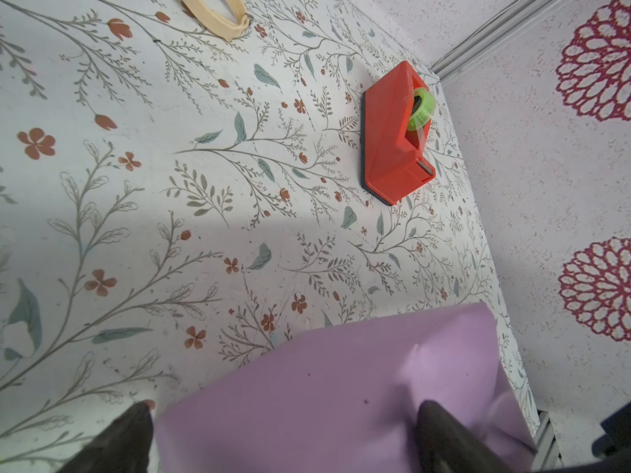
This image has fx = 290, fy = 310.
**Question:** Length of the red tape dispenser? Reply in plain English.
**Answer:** The longest measurement of the red tape dispenser is around 6.4 inches.

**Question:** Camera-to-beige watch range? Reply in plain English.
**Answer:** Looking through the camera, the beige watch is about 9.6 inches away.

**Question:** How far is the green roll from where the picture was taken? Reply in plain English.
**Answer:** In camera coordinates, the green roll has a depth of 13.3 inches.

